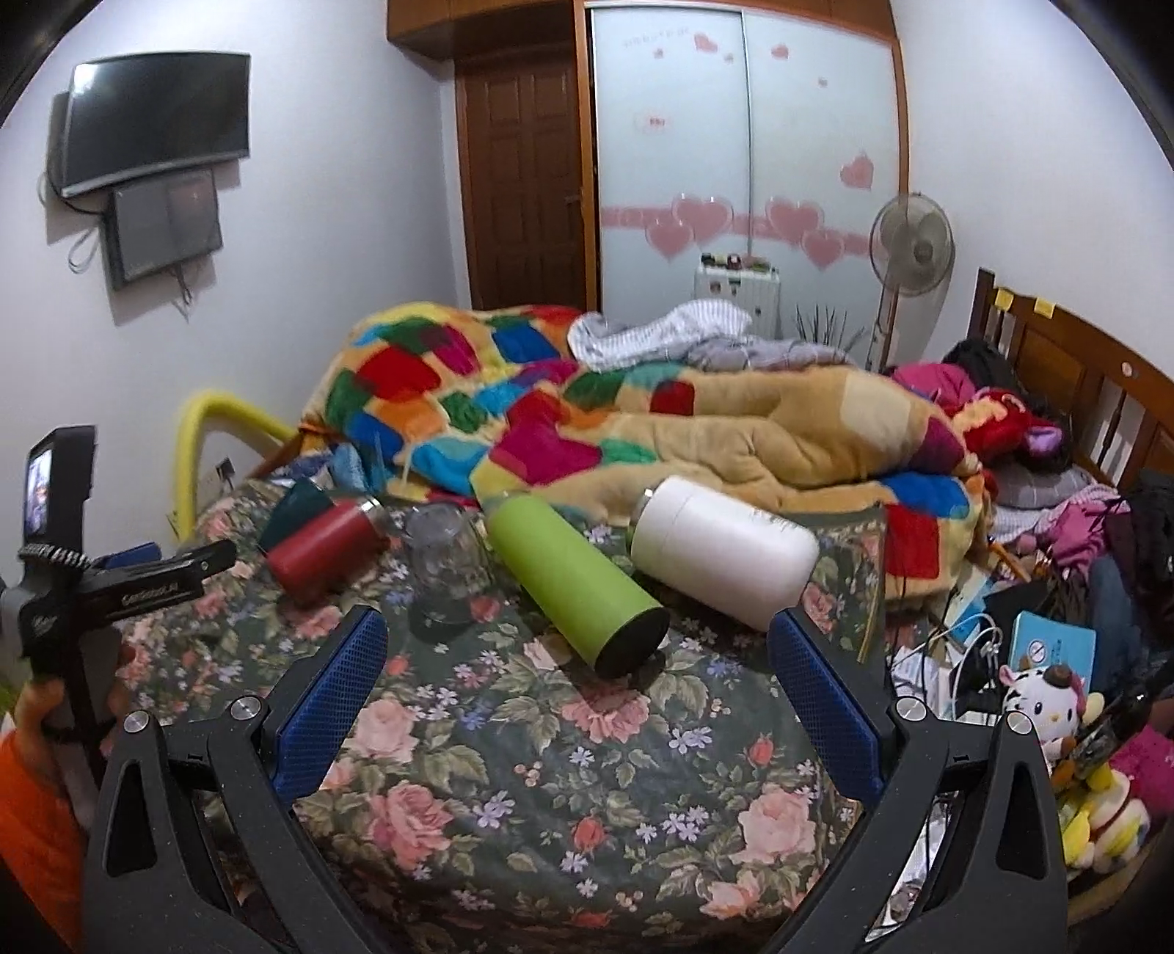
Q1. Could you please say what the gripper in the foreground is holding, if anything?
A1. The gripper in the foreground is open and isn't holding anything.

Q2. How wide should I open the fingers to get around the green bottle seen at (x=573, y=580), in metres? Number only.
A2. 0.06

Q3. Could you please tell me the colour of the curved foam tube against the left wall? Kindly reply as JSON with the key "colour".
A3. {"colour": "yellow"}

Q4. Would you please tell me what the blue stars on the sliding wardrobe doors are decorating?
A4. The decorations on the sliding wardrobe doors are actually pink hearts, not blue stars.

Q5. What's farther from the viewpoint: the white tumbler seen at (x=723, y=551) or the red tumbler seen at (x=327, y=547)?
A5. red tumbler

